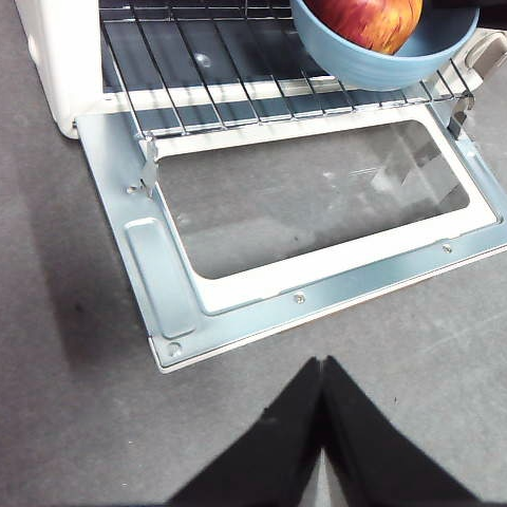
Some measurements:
Where's the bowl at pixel (x=383, y=63) relative to you, gripper frame, all three ways? right by 3.5 cm / up by 7.7 cm / forward by 19.9 cm
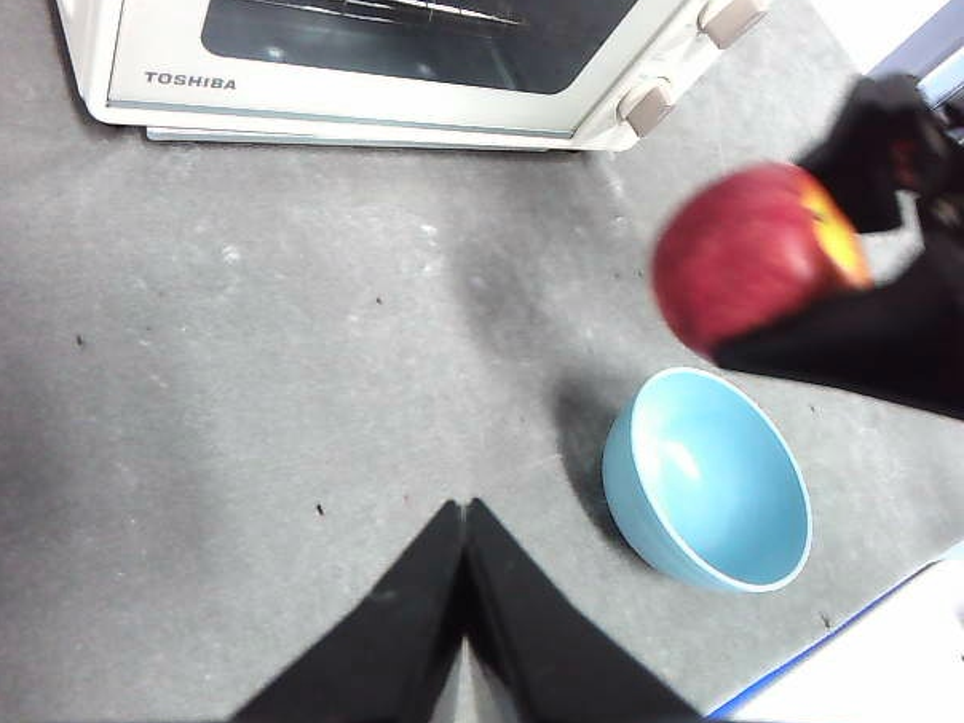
Where's the apple relative to you, gripper frame, all three ways? right by 9.9 cm / up by 1.1 cm / forward by 14.5 cm
